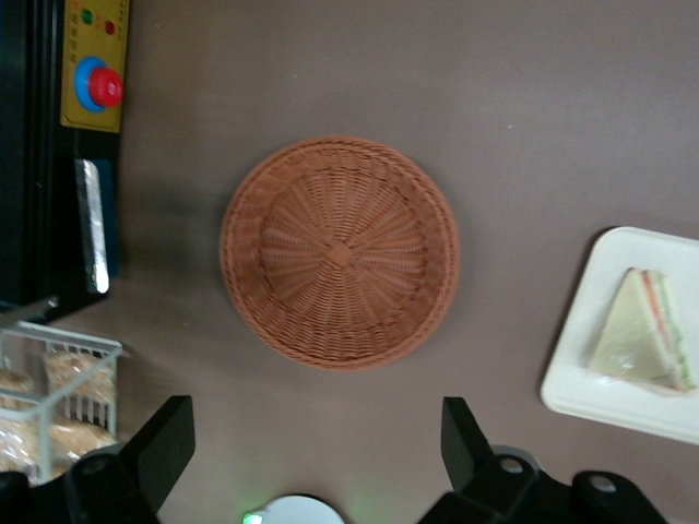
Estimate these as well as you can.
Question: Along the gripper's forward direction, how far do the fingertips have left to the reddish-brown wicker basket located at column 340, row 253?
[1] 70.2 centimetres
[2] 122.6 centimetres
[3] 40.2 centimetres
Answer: [3]

